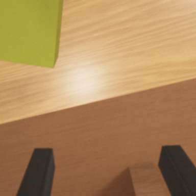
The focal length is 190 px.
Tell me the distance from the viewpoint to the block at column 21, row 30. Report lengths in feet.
0.5 ft
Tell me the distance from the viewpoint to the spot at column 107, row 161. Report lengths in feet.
4.5 ft
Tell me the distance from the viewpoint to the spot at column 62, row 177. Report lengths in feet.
4.7 ft
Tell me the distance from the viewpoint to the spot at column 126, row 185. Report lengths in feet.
4.9 ft
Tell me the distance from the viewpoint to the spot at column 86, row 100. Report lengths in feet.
0.8 ft
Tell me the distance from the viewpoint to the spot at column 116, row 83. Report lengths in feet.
0.8 ft
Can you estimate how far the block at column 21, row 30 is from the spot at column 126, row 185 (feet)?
5.1 ft
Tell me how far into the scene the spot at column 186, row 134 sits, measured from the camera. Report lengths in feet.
4.2 ft
